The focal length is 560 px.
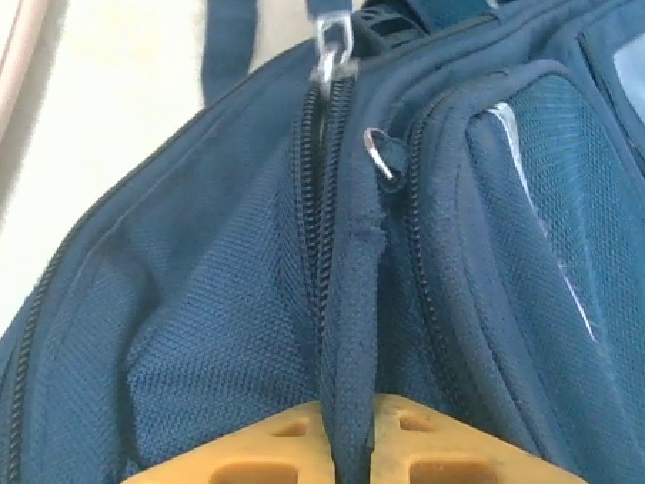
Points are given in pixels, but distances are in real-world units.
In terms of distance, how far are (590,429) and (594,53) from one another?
0.585 ft

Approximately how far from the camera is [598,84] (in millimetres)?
227

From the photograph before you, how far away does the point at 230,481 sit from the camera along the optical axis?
7.3 centimetres

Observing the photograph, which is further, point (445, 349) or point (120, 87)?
point (120, 87)

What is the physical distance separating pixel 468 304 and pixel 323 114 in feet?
0.15

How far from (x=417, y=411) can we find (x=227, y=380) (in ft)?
0.12

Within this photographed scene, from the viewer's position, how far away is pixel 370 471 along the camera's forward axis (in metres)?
0.07

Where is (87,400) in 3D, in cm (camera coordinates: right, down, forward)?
(-4.2, 2.8, 10.2)

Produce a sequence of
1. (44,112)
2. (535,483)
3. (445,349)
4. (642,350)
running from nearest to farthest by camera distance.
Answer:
1. (535,483)
2. (445,349)
3. (642,350)
4. (44,112)

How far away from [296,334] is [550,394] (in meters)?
0.05

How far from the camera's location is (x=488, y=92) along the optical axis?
13.0cm

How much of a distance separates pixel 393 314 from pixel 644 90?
213 mm

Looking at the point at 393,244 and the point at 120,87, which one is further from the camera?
the point at 120,87

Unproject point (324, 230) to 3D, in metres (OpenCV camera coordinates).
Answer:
(0.000, -0.002, 0.099)

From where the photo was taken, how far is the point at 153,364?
4.13 inches

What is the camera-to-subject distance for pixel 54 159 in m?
0.22

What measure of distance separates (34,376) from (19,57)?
161 millimetres

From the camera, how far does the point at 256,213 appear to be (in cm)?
11.5

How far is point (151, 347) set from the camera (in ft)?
0.35

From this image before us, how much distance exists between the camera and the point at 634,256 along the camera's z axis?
174 millimetres

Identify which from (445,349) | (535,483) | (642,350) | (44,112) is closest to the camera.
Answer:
(535,483)

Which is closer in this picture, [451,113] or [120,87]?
[451,113]

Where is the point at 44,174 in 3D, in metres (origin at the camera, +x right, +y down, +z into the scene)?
(-0.105, -0.026, 0.218)
